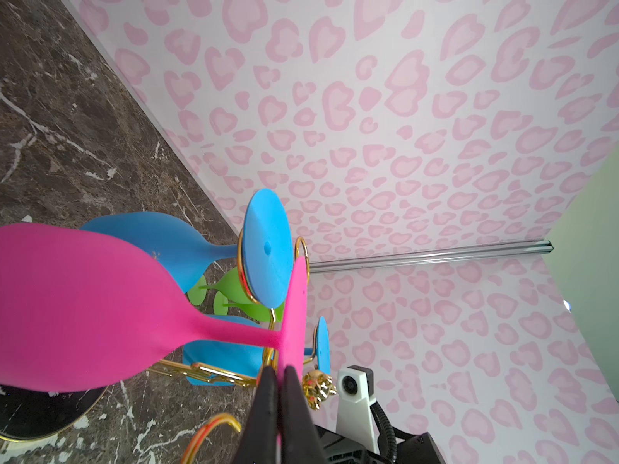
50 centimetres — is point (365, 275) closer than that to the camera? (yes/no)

No

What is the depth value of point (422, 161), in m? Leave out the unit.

0.672

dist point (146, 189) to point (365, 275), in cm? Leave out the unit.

79.2

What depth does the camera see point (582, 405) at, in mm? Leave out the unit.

747

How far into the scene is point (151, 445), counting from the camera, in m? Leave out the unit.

0.403

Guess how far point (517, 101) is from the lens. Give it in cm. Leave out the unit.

57.0

